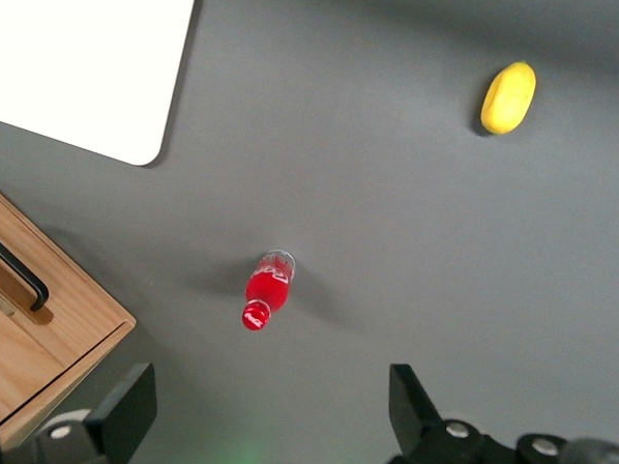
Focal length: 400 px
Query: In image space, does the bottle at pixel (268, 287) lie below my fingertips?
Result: Nope.
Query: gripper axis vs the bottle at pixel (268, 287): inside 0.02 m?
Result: Nope
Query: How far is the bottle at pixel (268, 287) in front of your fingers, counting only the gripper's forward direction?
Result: About 315 mm along the axis.
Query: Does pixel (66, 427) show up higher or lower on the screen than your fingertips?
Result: In the photo, pixel (66, 427) appears lower than the fingertips.
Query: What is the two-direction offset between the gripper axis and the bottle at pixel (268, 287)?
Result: Move 20 mm to the left and 49 mm down.
